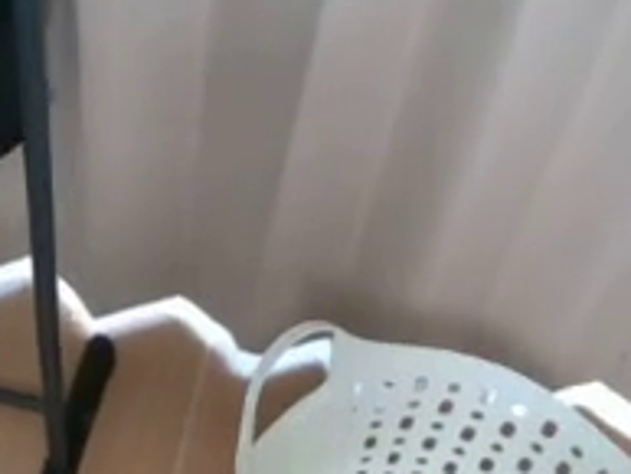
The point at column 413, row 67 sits 105 centimeters from the camera.
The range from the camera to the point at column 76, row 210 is 123 centimeters.
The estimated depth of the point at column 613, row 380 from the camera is 135 centimeters.
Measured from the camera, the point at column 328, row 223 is 121 centimeters away.
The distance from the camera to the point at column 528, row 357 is 134 centimeters.
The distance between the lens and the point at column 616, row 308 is 125 centimeters.
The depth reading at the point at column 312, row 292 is 129 centimeters.
